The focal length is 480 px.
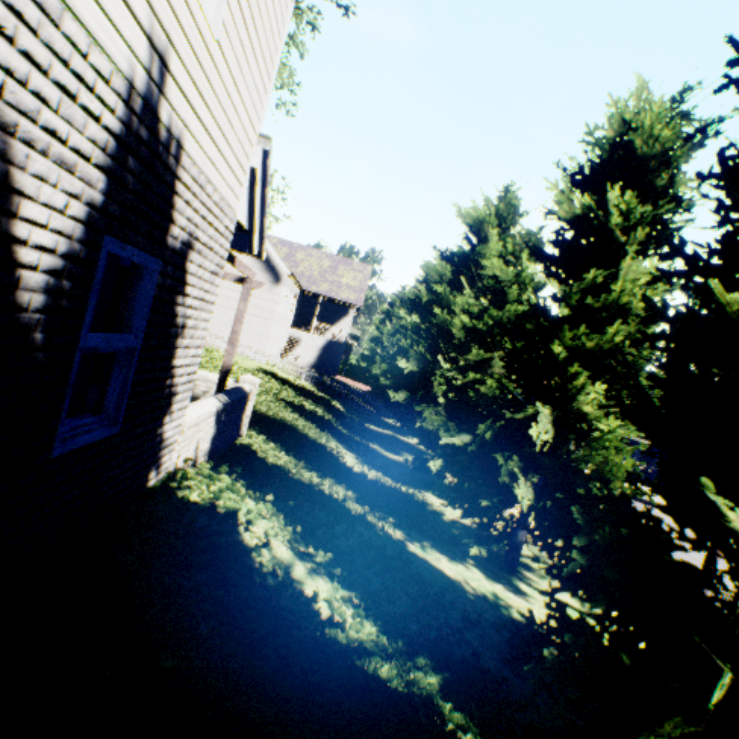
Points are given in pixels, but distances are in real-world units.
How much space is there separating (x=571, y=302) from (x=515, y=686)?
6627mm

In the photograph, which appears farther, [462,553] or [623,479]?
[462,553]

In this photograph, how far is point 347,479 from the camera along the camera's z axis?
12854 millimetres

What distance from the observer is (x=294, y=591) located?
197 inches

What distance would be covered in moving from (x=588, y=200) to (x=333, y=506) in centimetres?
770

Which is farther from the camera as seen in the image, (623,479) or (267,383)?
(267,383)

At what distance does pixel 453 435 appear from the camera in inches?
405

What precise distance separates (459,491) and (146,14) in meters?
9.34

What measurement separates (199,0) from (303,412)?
56.0 ft

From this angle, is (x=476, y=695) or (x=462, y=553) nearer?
(x=476, y=695)

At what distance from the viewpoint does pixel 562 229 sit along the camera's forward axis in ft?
34.8

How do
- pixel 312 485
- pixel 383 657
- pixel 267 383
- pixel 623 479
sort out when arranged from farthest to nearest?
1. pixel 267 383
2. pixel 312 485
3. pixel 623 479
4. pixel 383 657

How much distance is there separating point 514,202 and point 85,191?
1912 centimetres

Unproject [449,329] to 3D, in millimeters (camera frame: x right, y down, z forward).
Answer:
(3405, -1587, 20461)

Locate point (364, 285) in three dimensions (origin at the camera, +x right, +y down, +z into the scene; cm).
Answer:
(-36, -739, 4447)

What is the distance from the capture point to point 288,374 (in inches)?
1178

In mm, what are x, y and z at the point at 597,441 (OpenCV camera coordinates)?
(4135, 1339, 8567)

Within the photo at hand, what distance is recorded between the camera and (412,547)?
9.25 m

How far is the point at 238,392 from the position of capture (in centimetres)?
977

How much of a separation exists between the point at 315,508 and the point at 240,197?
5413mm

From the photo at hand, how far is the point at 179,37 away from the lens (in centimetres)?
372

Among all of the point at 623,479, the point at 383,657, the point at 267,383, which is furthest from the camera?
the point at 267,383

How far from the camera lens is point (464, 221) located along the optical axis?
830 inches
